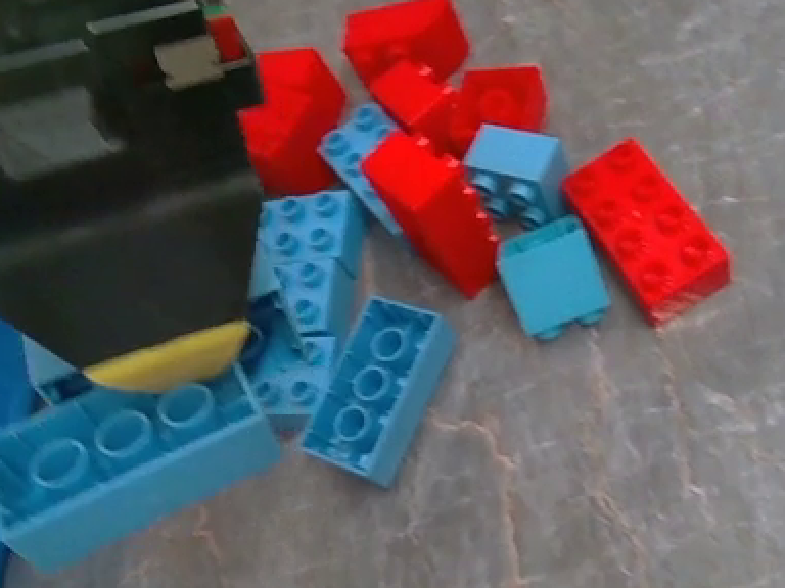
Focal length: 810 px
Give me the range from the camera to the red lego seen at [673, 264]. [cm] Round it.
Around 27 centimetres.
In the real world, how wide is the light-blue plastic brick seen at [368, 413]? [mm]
About 35 millimetres, judging by the image.
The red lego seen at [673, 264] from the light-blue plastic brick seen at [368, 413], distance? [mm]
Best guess: 117 millimetres.
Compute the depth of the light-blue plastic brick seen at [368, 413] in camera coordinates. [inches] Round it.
I'd estimate 11 inches.
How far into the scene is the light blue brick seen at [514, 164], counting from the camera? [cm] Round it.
29 centimetres from the camera.
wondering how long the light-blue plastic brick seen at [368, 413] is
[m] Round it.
Somewhere around 0.06 metres.
